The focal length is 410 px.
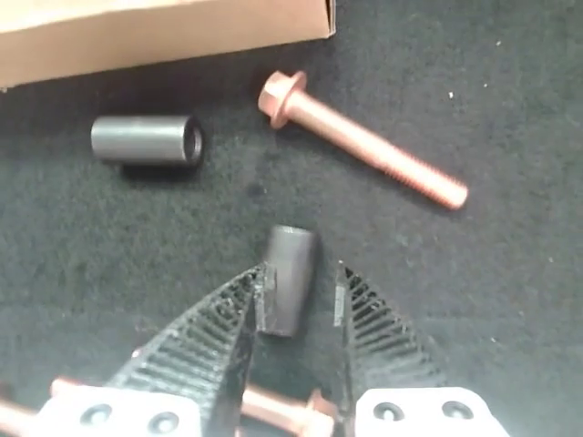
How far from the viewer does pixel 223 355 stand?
0.092 meters

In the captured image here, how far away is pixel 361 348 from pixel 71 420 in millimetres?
59

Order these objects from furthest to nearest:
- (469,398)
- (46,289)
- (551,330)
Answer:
1. (46,289)
2. (551,330)
3. (469,398)

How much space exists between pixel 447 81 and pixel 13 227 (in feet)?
0.630

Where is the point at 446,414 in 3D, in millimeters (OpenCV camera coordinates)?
(29, 37, 75)

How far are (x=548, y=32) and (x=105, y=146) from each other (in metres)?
0.167

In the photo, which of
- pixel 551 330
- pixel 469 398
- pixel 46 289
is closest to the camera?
pixel 469 398

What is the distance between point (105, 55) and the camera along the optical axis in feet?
0.547

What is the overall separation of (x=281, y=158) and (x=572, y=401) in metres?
0.131

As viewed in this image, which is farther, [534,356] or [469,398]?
[534,356]

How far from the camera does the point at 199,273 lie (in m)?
0.166

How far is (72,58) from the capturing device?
16.7 centimetres

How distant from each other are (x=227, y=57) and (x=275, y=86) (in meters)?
0.035

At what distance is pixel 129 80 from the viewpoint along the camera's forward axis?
17.8 cm

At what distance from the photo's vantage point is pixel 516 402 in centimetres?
14.0

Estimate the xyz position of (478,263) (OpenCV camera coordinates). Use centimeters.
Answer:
(6.7, 1.8, 14.6)

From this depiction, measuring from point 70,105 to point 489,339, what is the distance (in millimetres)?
193

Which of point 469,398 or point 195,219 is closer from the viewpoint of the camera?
point 469,398

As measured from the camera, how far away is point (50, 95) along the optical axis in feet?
0.608

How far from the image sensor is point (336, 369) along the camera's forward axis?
15.2cm

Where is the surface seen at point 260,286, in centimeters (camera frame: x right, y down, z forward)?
(-0.8, 2.1, 11.8)

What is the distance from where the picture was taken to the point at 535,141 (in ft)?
0.475
